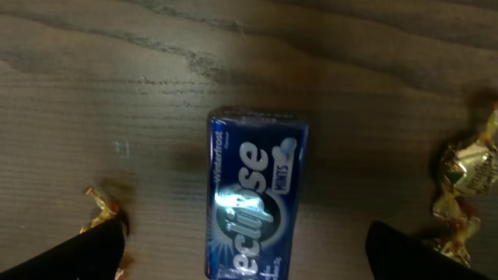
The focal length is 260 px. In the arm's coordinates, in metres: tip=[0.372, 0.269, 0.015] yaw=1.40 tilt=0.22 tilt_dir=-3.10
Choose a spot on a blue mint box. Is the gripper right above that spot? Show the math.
Blue mint box: at (253, 206)
Going straight down, the gripper lands at: (249, 213)
Offset right in the picture ≈ 0.001 m
Offset up in the picture ≈ 0.003 m
Picture right, in the arm's axes = (cos(yaw), sin(yaw)) = (cos(1.40), sin(1.40)) = (0.170, 0.985)
Picture up, in the arm's axes = (-sin(yaw), cos(yaw)) = (-0.985, 0.170)
Move = offset right * picture right + offset up * picture up = 0.001 * (0.170, 0.985) + 0.003 * (-0.985, 0.170) = (-0.003, 0.001) m
Target = tip + move = (0.372, 0.269) + (-0.003, 0.001) = (0.369, 0.270) m
Distance to move = sqrt((-0.003)^2 + 0.001^2) = 0.003 m
Lined up (within 0.02 m)? 0.003 < 0.02, so yes
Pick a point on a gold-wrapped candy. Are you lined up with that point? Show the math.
Gold-wrapped candy: at (459, 187)
Going straight down, the gripper lands at: (249, 213)
Offset right in the picture ≈ 0.093 m
Offset up in the picture ≈ 0.009 m
Picture right, in the arm's axes = (cos(yaw), sin(yaw)) = (cos(1.40), sin(1.40)) = (0.170, 0.985)
Picture up, in the arm's axes = (-sin(yaw), cos(yaw)) = (-0.985, 0.170)
Move = offset right * picture right + offset up * picture up = 0.093 * (0.170, 0.985) + 0.009 * (-0.985, 0.170) = (0.007, 0.093) m
Target = tip + move = (0.372, 0.269) + (0.007, 0.093) = (0.379, 0.362) m
Distance to move = sqrt(0.007^2 + 0.093^2) = 0.093 m
Lined up (within 0.02 m)? 0.093 >= 0.02, so no
